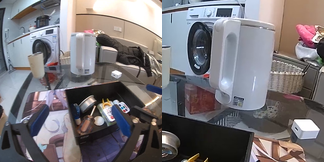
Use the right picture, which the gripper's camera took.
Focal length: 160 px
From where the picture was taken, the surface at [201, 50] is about 142.3 centimetres away.
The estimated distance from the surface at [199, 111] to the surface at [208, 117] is 3.4 centimetres.
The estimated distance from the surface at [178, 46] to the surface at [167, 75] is 142.0 centimetres.
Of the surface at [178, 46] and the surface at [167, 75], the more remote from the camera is the surface at [178, 46].
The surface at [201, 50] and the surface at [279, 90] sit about 81.6 centimetres from each other.
